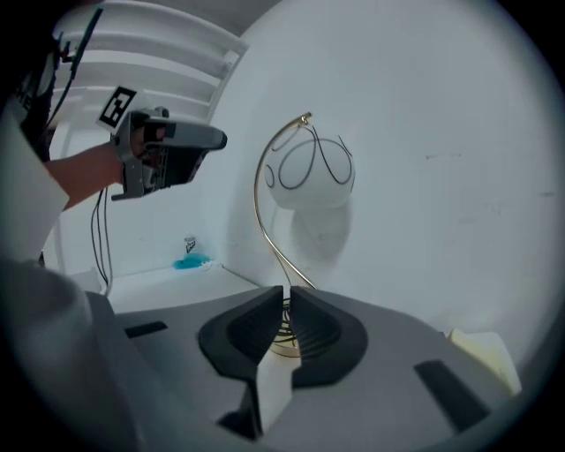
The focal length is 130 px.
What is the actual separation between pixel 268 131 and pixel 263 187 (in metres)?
0.186

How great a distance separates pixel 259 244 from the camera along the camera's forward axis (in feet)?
1.407

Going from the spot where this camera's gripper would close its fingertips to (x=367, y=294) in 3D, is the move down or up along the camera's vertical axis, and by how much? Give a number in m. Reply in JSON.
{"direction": "down", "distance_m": 0.089}

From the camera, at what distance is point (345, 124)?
0.232m

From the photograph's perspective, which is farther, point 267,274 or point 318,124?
point 267,274

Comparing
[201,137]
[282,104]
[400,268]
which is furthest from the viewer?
[282,104]

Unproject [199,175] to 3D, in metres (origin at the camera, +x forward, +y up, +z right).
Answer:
(0.757, 0.321, -0.550)

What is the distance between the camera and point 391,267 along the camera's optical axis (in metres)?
0.201

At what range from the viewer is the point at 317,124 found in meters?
0.274

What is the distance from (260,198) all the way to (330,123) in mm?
282

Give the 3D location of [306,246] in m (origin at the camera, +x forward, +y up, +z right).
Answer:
(0.315, -0.054, 0.054)

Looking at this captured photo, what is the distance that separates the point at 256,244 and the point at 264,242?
0.144ft

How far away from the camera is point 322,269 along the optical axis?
0.290 m

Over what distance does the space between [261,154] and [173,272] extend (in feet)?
2.259

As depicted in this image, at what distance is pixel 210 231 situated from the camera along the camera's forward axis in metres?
0.690

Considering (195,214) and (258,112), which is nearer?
(258,112)

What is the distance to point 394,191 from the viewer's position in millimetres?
193

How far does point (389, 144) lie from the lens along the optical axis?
0.604 ft

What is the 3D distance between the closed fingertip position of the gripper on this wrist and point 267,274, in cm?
32.4

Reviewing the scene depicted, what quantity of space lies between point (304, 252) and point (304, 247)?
0.044 feet

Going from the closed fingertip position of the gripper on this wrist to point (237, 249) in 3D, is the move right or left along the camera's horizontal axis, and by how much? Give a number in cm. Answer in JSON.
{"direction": "left", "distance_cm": 18.2}

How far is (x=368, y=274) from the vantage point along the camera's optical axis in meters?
0.228

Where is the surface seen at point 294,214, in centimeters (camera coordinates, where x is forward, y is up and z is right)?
(33.4, 2.6, 2.6)

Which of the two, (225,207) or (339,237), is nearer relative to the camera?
(339,237)

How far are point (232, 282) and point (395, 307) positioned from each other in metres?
0.505

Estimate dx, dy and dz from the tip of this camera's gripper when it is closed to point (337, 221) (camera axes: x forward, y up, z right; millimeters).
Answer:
(159, 60, 118)

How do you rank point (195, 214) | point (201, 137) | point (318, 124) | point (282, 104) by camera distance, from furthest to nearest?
point (195, 214) → point (282, 104) → point (318, 124) → point (201, 137)
